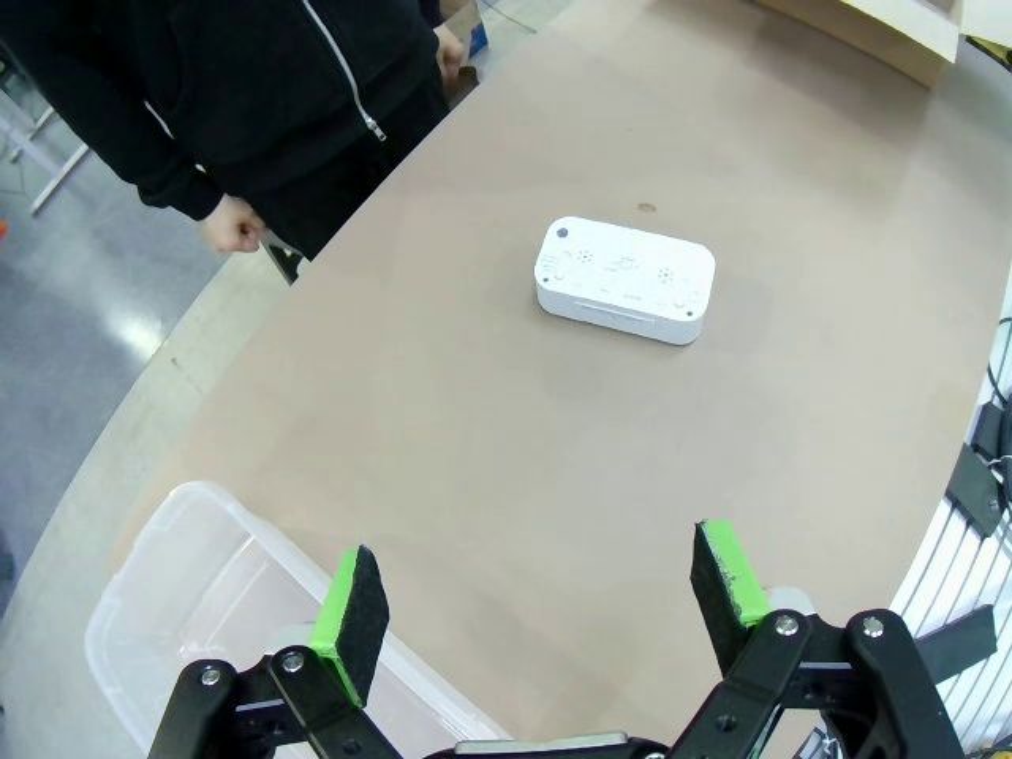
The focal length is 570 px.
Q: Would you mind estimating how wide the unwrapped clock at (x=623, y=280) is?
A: 0.081 meters.
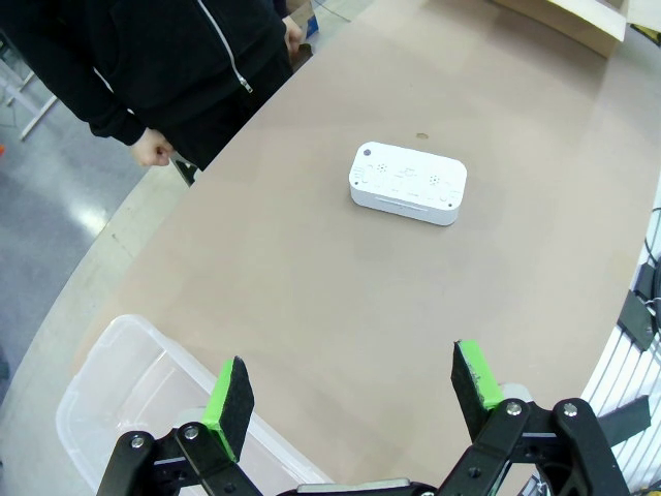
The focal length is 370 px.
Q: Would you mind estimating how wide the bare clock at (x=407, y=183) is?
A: 0.082 meters.
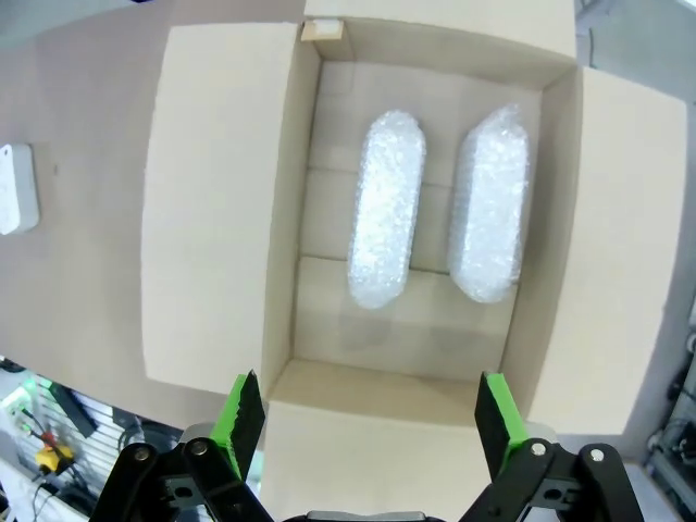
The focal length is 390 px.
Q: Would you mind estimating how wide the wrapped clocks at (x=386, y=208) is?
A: 0.055 meters.
